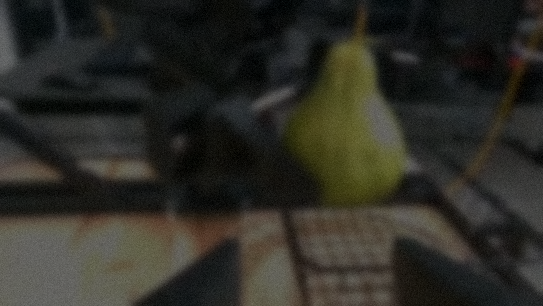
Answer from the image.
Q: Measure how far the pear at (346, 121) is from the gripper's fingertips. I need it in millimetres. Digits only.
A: 90
